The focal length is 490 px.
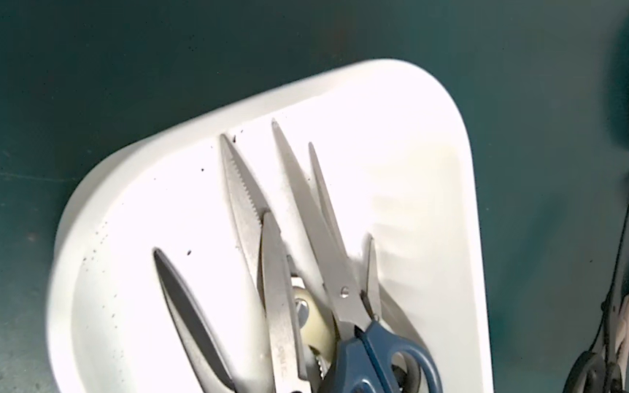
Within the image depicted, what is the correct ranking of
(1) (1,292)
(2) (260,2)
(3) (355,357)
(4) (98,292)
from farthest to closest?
(3) (355,357), (2) (260,2), (4) (98,292), (1) (1,292)

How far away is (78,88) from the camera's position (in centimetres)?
16.8

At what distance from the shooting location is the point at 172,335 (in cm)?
20.6

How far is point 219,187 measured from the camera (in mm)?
206

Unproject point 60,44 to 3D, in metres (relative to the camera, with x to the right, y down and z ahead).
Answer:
(-0.087, -0.049, 0.162)

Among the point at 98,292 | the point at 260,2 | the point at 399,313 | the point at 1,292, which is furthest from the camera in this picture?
the point at 399,313

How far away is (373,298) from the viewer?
250 millimetres

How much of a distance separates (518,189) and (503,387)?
13.8 cm

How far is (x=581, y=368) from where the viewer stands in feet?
1.237

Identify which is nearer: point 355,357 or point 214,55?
point 214,55

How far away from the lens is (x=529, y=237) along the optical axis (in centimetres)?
35.3

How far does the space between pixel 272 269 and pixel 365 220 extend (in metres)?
0.057

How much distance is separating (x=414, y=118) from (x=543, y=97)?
187 millimetres

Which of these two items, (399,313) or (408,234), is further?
(399,313)

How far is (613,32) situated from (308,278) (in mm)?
303

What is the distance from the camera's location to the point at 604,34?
14.54 inches

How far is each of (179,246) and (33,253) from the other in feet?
0.180

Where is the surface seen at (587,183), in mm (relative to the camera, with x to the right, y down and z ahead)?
(206, -9, 389)

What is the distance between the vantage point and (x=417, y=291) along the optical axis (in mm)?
242

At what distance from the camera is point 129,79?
0.584 feet

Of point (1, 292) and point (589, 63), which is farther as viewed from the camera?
point (589, 63)

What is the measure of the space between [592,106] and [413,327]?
0.235 metres

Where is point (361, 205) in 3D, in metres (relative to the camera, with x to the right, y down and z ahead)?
(0.022, 0.004, 0.243)
